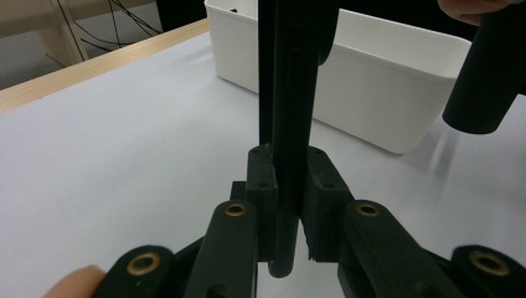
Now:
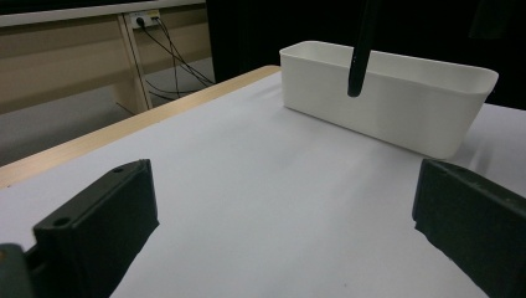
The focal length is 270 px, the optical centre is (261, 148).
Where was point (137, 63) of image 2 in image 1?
[61, 6]
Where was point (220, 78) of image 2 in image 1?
[167, 28]
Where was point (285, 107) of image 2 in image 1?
[219, 77]
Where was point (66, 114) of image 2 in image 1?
out of view
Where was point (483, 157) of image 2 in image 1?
[446, 149]
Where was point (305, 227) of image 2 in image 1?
hidden
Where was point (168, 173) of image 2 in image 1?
[33, 182]
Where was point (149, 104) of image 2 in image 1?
[84, 56]
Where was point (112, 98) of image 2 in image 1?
[39, 47]
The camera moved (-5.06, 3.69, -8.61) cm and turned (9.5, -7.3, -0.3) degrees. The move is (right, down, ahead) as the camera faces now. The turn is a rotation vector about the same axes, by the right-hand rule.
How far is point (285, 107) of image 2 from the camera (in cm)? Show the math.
In image 1: (219, 77)
Lens distortion: small
Without the rotation = (219, 77) rotated by (-9.5, 7.3, 0.3) degrees = (255, 124)
Shift in x = 255 - 285 = -30 px
Pixels from centre = 255 - 261 = -6 px
Depth = (focal length · move right - pixels from centre · move ahead) / shift = (270 · (-5.06) - (-6) · (-8.61)) / (-30) = (-1366.2 - 51.66) / (-30) = -1417.86 / (-30) = 47.3 cm
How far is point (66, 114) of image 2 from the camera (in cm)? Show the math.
In image 1: out of view, so can't triangulate
Depth ≈ 192.1 cm
